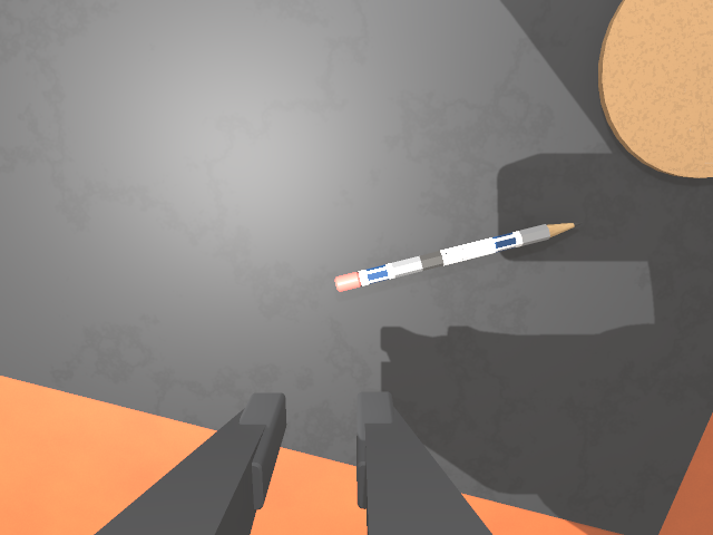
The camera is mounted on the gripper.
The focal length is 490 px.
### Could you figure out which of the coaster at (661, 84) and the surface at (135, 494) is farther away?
surface at (135, 494)

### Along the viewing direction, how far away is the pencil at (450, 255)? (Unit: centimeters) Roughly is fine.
23

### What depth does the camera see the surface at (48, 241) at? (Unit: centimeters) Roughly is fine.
24

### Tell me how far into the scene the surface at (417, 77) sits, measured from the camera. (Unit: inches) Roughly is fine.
9

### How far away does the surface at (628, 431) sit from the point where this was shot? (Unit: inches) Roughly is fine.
10

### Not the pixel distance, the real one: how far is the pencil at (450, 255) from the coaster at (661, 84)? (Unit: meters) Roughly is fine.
0.12

